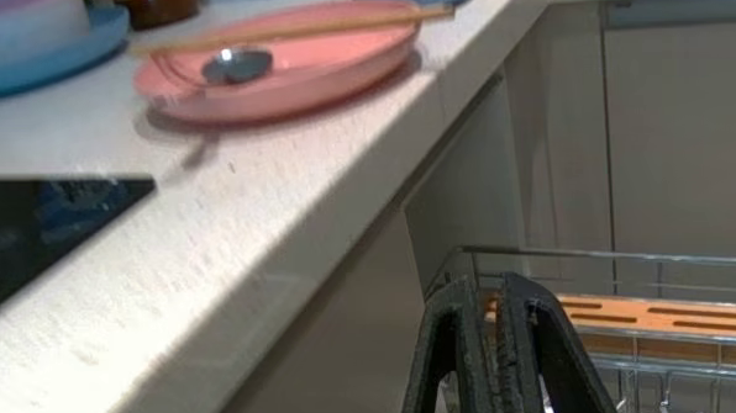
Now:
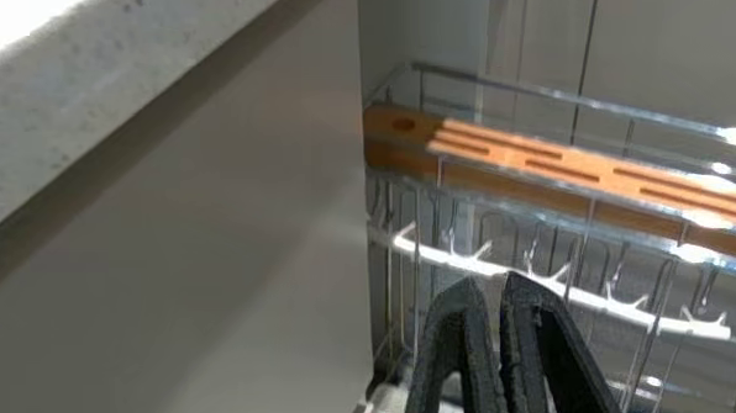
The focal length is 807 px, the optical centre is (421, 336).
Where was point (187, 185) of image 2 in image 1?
[302, 390]
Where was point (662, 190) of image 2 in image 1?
[693, 320]
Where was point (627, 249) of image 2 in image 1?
[672, 376]
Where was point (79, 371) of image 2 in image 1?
out of view
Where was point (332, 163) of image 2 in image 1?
[407, 349]
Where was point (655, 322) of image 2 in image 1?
out of view
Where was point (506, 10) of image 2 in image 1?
[535, 191]
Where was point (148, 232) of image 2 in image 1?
out of view
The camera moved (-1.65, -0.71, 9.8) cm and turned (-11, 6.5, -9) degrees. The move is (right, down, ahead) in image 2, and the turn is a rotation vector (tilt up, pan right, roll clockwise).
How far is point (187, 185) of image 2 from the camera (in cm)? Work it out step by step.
Same point in image 1: (302, 390)
Lens distortion: small
With the camera's turn undone = (302, 390) rotated by (11, -6.5, 9) degrees = (210, 207)
Disparity in x = 210 − 187 = 23 px
Pixels from centre = 210 − 421 = -211 px
Depth = (focal length × move right − pixels from centre × move ahead) ÷ disparity = (807 × (-1.65) − (-211) × 9.8) ÷ 23 = (-1331.55 − (-2067.8)) ÷ 23 = 736.25 ÷ 23 = 32.0 cm
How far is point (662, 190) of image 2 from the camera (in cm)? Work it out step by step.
Same point in image 1: (693, 320)
Lens distortion: small
With the camera's turn undone = (693, 320) rotated by (11, -6.5, 9) degrees = (610, 202)
Disparity in x = 610 − 662 = -52 px
Pixels from centre = 610 − 421 = 189 px
Depth = (focal length × move right − pixels from centre × move ahead) ÷ disparity = (807 × (-1.65) − 189 × 9.8) ÷ (-52) = (-1331.55 − 1852.2) ÷ (-52) = -3183.75 ÷ (-52) = 61.2 cm
